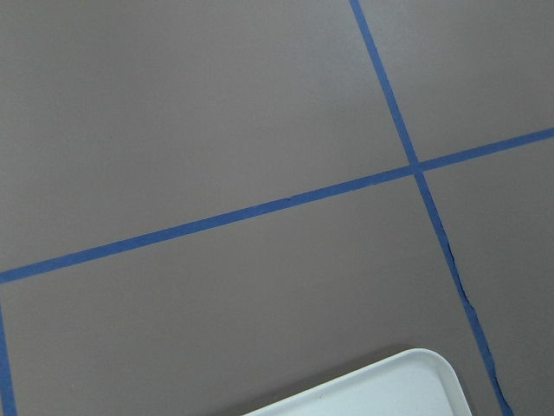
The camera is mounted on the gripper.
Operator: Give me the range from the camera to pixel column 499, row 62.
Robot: 44.1 centimeters
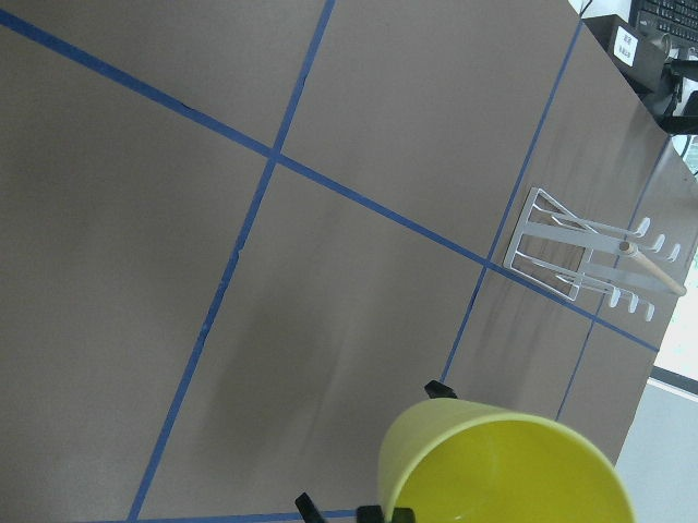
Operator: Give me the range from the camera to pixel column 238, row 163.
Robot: 46.9 centimeters
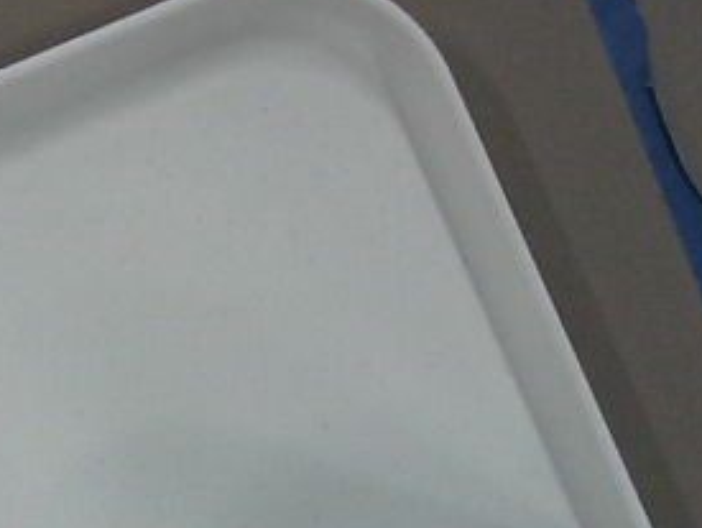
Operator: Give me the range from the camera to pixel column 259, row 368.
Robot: 23.8 centimeters
